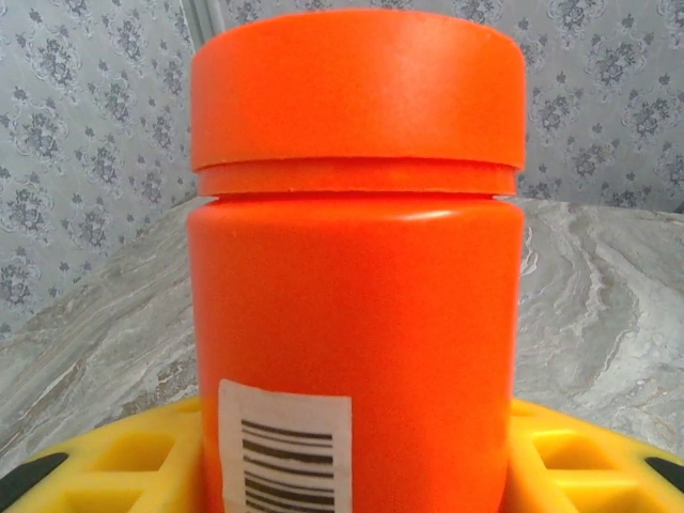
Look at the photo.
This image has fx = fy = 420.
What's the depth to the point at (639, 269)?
Around 45.4 centimetres.
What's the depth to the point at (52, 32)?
Around 47.4 centimetres.
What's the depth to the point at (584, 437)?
Around 6.7 centimetres.
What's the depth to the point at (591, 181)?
Around 61.0 centimetres.
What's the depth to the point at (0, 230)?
Around 45.2 centimetres.
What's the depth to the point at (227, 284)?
Around 5.1 centimetres.
